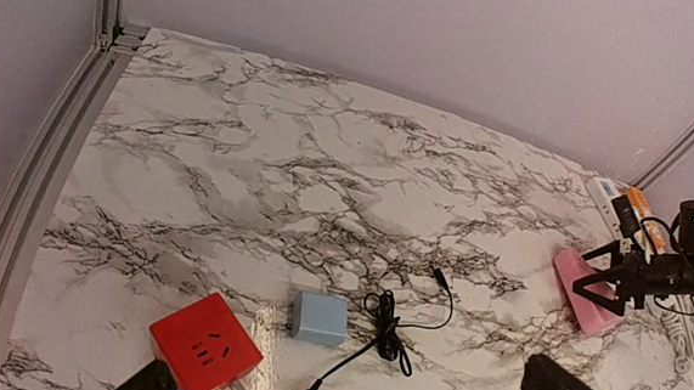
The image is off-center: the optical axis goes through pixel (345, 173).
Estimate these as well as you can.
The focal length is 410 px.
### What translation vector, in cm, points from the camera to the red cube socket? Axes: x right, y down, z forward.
[-9.3, 11.7, 24.8]

